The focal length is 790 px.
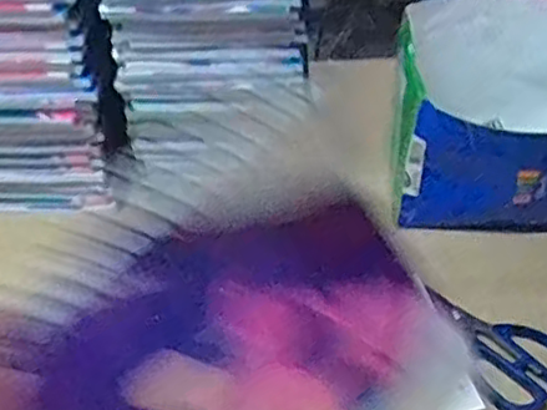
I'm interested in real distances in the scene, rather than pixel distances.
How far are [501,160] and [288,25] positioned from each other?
0.696 ft

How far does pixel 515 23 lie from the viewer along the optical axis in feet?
2.709

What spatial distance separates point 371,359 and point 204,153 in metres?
0.511

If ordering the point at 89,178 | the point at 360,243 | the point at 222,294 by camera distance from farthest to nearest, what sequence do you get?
the point at 89,178
the point at 360,243
the point at 222,294

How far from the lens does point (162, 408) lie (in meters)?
0.217

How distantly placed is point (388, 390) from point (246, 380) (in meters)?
0.056

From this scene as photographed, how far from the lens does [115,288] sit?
0.203m

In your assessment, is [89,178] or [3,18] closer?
[3,18]

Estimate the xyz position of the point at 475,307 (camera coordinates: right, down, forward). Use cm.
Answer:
(17.4, 8.7, 65.8)

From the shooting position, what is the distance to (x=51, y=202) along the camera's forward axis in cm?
77.9

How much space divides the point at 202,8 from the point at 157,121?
11.7 centimetres

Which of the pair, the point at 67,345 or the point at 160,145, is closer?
the point at 67,345

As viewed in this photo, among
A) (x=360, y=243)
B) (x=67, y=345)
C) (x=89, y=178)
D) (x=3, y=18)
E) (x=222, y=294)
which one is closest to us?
(x=67, y=345)

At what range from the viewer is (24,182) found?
2.544 feet

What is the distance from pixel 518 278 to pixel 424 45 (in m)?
0.302

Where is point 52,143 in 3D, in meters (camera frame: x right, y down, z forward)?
(-0.194, -0.052, 0.747)

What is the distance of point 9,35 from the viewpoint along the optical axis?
0.692m

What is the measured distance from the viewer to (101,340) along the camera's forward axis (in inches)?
8.08

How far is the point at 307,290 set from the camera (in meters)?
0.241

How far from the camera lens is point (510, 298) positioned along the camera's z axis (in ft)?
2.153

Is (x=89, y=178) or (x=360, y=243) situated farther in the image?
(x=89, y=178)

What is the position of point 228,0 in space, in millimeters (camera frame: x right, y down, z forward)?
(-34, -163, 665)

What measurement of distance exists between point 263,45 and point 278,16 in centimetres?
3.0
